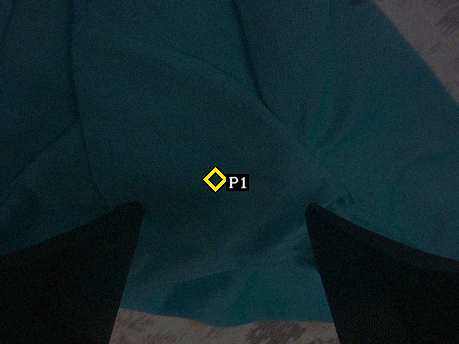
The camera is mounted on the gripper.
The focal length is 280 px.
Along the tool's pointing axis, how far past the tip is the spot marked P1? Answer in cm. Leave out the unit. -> 1.6
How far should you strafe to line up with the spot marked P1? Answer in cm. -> left 0.3
